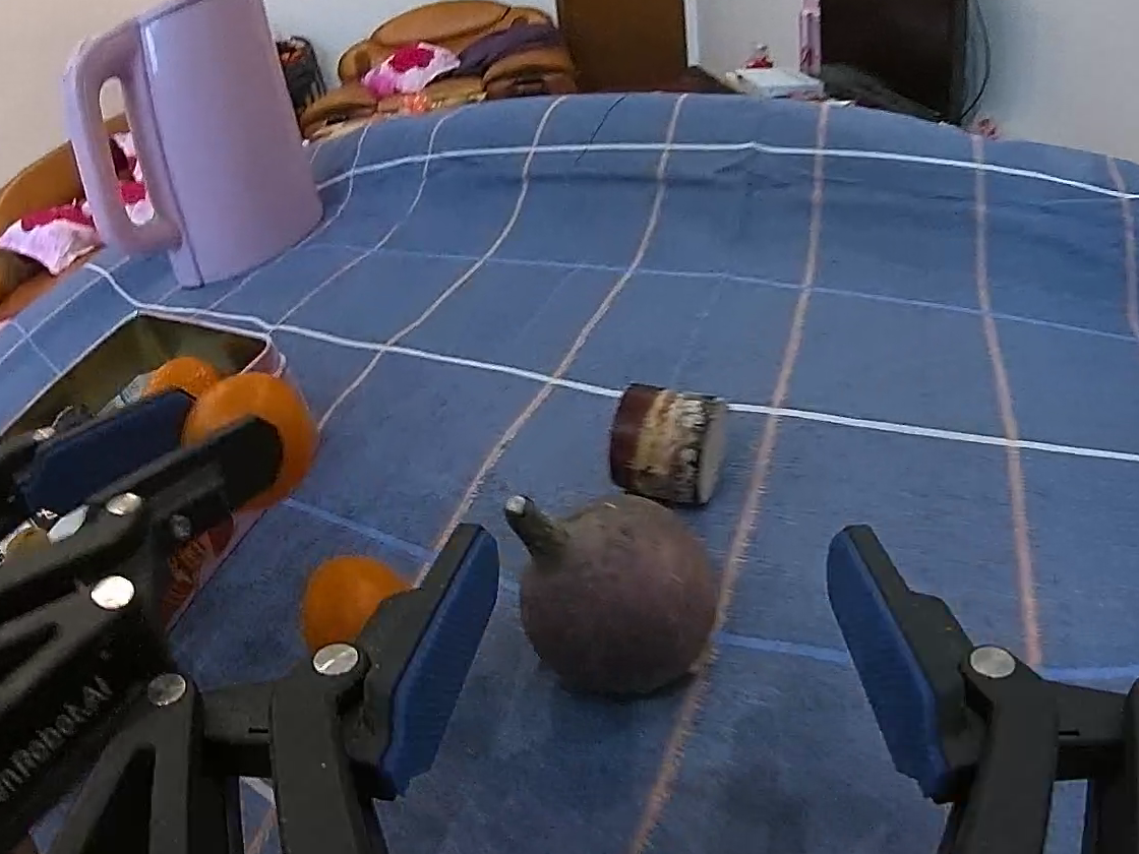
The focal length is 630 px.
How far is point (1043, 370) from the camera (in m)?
0.228
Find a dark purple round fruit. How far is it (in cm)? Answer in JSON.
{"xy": [619, 608], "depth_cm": 12.4}
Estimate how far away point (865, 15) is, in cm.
154.1
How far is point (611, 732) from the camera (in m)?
0.133
